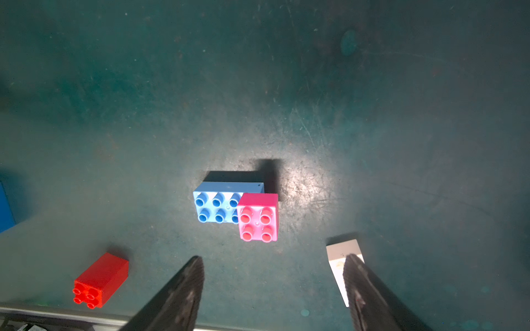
[request] Camera view: the light blue brick at (217,205) left or right of the gripper?
[reply] left
[request] you're the gripper. is the pink brick at (258,217) less than 3 cm from your fingertips?
[reply] no
[request] What's the depth to the light blue brick at (217,205)? Answer in centimeters. Just the number.
[reply] 17.2
